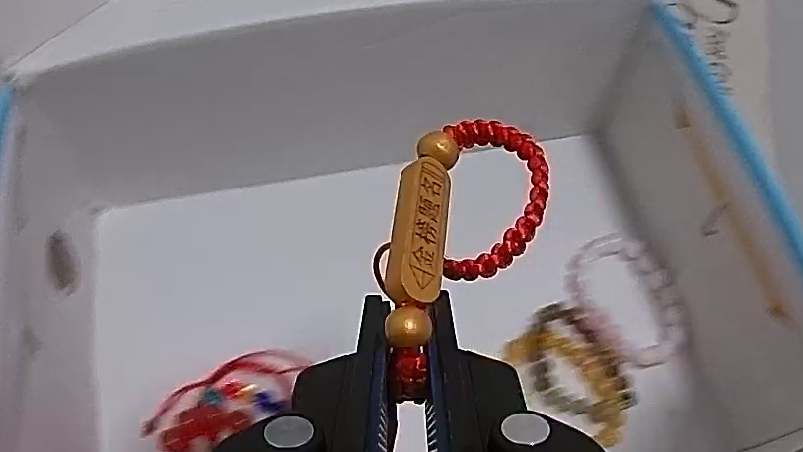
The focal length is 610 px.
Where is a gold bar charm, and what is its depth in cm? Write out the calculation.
Position in the image: (410, 279)
Edge pixels: (410, 301), (425, 156)
Size in pixels = √((425 - 410)² + (301 - 156)²) = 146 px
Physical size ≈ 2.7 cm
Depth = focal length × physical size / size in pixels = 610 × 2.7 / 146 = 11.3 cm
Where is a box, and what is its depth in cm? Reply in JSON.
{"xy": [230, 34], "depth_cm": 26.4}
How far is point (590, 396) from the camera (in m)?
0.29
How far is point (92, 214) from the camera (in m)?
0.33
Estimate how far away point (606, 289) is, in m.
0.33
